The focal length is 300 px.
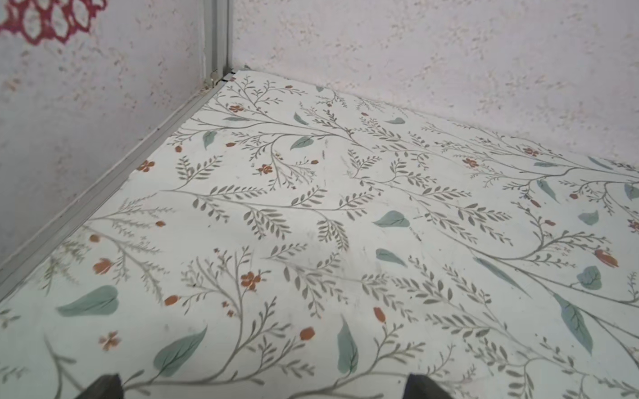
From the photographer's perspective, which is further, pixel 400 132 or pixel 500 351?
pixel 400 132

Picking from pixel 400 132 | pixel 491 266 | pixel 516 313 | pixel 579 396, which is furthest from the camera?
pixel 400 132

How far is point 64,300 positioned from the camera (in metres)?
0.151

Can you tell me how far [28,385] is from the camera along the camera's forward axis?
0.391 ft

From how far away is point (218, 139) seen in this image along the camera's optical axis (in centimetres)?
29.4

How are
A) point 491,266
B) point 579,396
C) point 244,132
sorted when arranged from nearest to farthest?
point 579,396 → point 491,266 → point 244,132

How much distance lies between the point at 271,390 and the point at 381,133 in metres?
0.284

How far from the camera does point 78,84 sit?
0.233m

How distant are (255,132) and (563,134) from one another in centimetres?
39.8

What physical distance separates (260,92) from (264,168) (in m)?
0.145

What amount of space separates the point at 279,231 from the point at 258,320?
0.231 ft

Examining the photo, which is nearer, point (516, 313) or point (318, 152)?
point (516, 313)

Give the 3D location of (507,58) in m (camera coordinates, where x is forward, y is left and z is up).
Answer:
(0.422, -0.217, 0.156)

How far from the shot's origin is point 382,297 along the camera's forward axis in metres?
0.209

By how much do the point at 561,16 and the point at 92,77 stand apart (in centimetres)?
48.7

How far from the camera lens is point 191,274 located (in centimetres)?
18.4

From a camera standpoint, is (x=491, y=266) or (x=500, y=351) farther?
(x=491, y=266)

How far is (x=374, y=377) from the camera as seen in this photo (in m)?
0.170

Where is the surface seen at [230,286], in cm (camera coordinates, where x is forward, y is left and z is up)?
(18.5, 5.8, -5.3)

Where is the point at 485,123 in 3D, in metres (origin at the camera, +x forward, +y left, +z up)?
(0.465, -0.217, 0.094)

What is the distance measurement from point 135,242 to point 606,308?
33.4 cm

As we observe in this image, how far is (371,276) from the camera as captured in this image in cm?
21.9

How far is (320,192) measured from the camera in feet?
0.891
